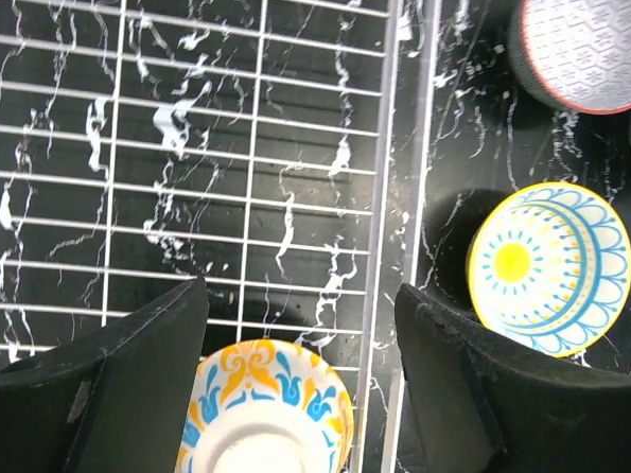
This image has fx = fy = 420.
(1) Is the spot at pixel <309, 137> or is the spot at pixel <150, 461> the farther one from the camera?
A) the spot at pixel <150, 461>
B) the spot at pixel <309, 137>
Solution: B)
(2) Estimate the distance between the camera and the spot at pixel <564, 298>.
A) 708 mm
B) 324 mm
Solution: B)
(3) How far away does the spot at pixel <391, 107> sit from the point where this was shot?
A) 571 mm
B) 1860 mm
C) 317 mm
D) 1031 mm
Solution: C)
